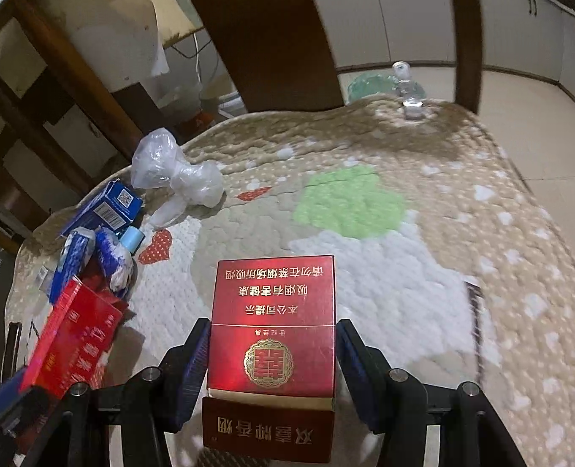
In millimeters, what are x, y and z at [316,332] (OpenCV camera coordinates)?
(12, 38, 96)

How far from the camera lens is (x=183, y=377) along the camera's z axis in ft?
0.23

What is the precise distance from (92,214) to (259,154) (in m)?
0.20

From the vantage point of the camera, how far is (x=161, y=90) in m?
1.27

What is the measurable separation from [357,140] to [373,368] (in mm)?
216

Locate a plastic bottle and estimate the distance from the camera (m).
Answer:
(406, 87), 0.257 m

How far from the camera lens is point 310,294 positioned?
0.10 metres

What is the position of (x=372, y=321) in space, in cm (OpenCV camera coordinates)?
(5.2, 5.2, 14.3)

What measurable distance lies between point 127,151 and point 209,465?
12.04 inches

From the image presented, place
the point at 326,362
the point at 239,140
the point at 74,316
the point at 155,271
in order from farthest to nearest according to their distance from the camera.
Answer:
1. the point at 239,140
2. the point at 155,271
3. the point at 74,316
4. the point at 326,362

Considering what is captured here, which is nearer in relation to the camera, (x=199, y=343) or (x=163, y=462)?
(x=163, y=462)

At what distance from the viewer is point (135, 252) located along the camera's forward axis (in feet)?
0.81

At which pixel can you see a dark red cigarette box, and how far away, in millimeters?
(272, 324), 100 millimeters

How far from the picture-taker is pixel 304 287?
10.6 cm

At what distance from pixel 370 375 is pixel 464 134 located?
245 mm

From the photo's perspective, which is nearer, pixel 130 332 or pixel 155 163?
pixel 130 332

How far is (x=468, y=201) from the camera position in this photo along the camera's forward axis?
16.4cm

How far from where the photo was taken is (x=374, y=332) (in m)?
0.14

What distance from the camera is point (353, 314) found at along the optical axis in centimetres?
14.9
